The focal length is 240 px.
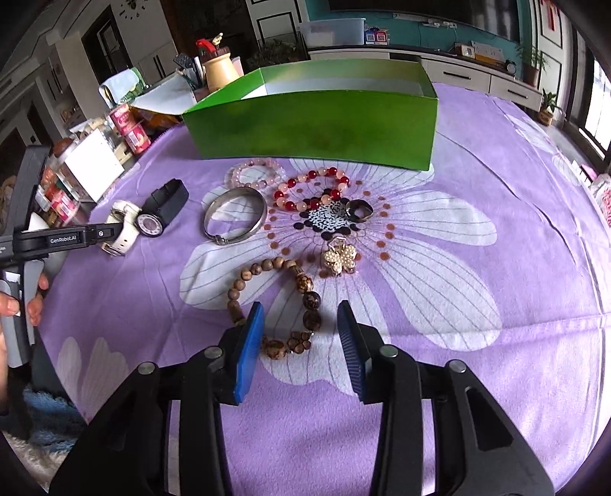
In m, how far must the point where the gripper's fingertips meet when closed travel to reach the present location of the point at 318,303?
0.01

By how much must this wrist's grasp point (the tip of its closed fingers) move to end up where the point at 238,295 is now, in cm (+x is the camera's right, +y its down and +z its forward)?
(-4.3, -0.6, 1.8)

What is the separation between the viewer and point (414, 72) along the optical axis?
0.817ft

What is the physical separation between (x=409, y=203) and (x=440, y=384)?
143mm

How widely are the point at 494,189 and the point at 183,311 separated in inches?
11.40

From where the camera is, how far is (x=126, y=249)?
199 mm

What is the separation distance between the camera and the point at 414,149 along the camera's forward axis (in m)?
0.18

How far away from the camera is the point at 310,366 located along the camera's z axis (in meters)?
0.12

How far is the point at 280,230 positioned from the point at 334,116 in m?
0.11

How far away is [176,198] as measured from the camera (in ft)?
0.68

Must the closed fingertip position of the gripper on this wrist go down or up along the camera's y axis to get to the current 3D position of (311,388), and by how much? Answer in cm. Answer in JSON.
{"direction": "down", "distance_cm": 3.8}

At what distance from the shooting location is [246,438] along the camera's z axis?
0.10m

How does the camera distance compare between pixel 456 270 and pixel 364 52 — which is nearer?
pixel 456 270

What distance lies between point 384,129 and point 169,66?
115.97 inches

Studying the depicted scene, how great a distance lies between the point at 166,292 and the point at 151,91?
56.8 centimetres

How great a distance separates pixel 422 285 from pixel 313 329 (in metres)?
0.07

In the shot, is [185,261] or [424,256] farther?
[185,261]

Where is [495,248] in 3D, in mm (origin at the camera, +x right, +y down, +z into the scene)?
(144, 1, 131)

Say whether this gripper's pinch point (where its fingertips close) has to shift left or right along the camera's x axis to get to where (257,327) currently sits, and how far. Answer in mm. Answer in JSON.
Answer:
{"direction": "left", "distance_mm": 22}

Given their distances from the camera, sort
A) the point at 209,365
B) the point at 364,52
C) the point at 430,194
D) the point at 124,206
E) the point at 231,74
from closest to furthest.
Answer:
the point at 209,365 → the point at 430,194 → the point at 124,206 → the point at 231,74 → the point at 364,52

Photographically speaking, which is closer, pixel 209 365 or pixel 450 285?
pixel 209 365

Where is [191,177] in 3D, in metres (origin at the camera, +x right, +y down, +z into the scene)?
(-0.137, -0.087, 0.260)

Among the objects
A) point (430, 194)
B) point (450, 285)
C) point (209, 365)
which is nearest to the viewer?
point (209, 365)

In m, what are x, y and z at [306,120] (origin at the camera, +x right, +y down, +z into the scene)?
(0.004, -0.116, 0.193)

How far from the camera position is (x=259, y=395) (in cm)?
11.0

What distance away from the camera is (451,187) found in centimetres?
17.5

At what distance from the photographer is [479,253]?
133 mm
